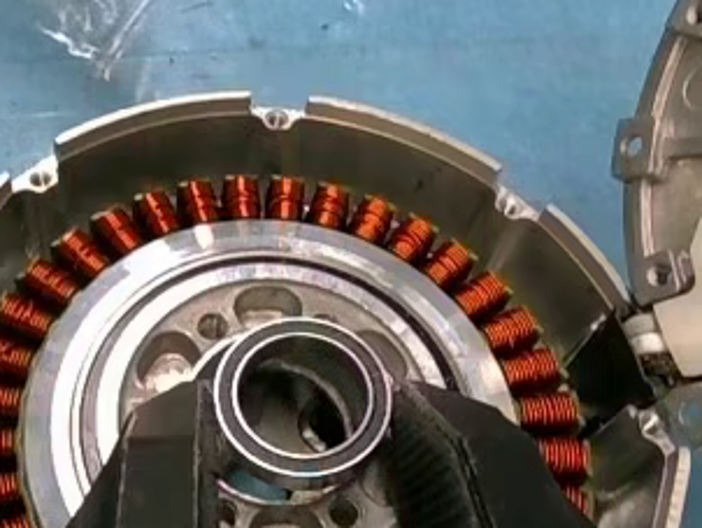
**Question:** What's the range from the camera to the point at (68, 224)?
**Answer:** 4.9in

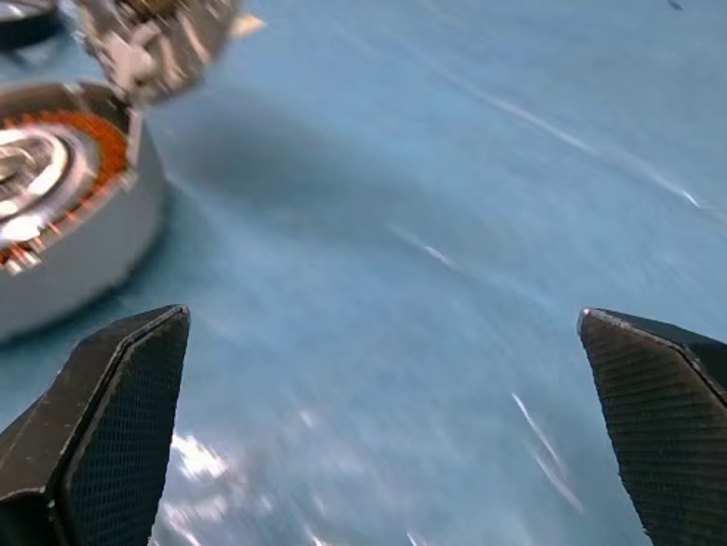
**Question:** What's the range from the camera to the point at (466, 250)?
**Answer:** 7.2in

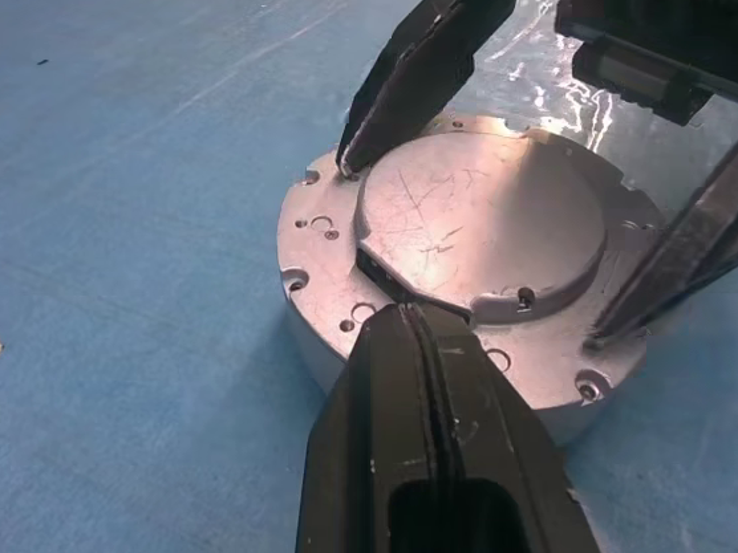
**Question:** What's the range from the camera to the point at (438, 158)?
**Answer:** 5.1in

